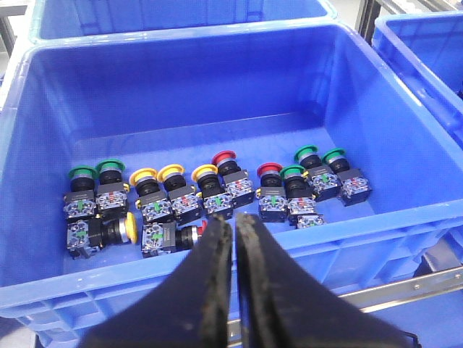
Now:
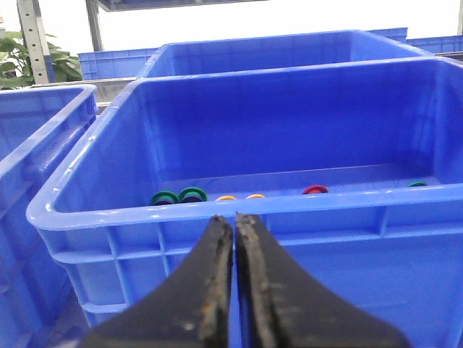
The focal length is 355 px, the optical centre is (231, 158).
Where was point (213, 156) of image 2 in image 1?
[126, 115]
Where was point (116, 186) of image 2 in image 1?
[32, 195]
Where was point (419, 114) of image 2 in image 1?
[319, 73]
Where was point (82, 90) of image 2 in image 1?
out of view
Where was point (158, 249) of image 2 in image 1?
[88, 297]
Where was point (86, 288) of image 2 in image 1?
[28, 320]
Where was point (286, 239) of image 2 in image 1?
hidden
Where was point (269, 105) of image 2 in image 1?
[180, 68]
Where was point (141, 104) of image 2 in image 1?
[39, 75]
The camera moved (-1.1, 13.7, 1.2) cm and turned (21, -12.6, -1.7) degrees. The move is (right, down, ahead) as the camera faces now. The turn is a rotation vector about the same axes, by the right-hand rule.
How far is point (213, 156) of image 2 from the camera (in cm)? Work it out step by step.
Match in image 1: (126, 115)
Lens distortion: small
Corrected for the turn = (126, 115) rotated by (-21, 12.6, 1.7) degrees = (206, 245)
Parallax in y = 245 - 156 = 89 px
Pixels from centre = 245 - 158 = 87 px
Depth = (focal length * move down - pixels from centre * move ahead) / parallax = (355 * 13.7 - 87 * 1.2) / 89 = (4863.5 - 104.4) / 89 = 4759.1 / 89 = 53.5 cm
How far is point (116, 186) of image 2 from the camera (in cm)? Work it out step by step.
Match in image 1: (32, 195)
Lens distortion: small
Corrected for the turn = (32, 195) rotated by (-21, 12.6, 1.7) degrees = (108, 323)
Parallax in y = 323 - 186 = 137 px
Pixels from centre = 323 - 158 = 165 px
Depth = (focal length * move down - pixels from centre * move ahead) / parallax = (355 * 13.7 - 165 * 1.2) / 137 = (4863.5 - 198) / 137 = 4665.5 / 137 = 34.1 cm
